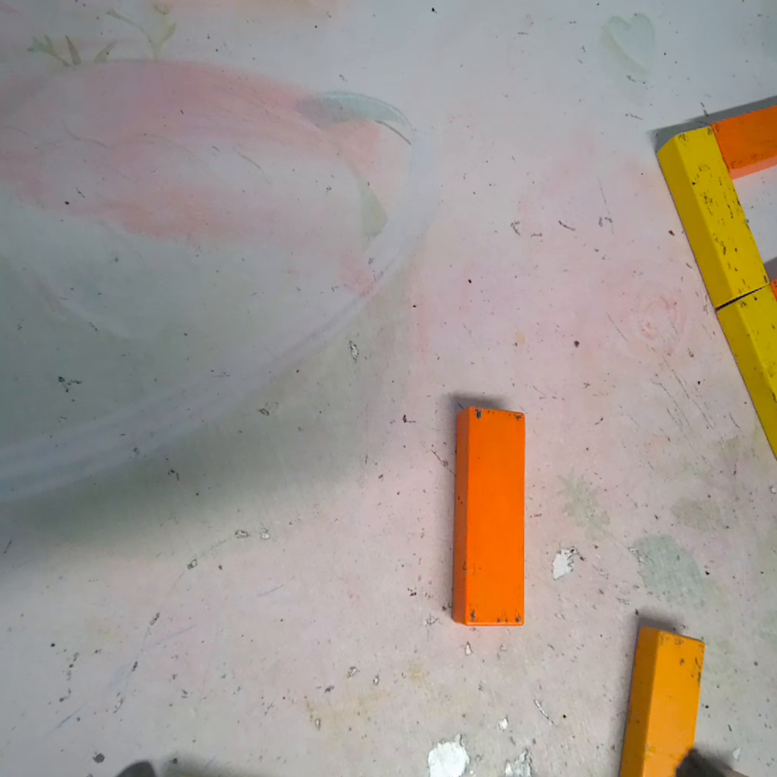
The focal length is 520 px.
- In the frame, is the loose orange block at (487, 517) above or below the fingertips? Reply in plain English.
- In the frame, the loose orange block at (487, 517) is above the fingertips.
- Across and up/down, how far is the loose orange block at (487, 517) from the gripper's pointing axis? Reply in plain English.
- To line the gripper up with the loose orange block at (487, 517) in its own frame, it should move 3.0 cm right and 3.2 cm down.
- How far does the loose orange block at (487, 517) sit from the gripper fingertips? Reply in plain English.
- Measured from the fingertips, the loose orange block at (487, 517) is 13.7 cm away.
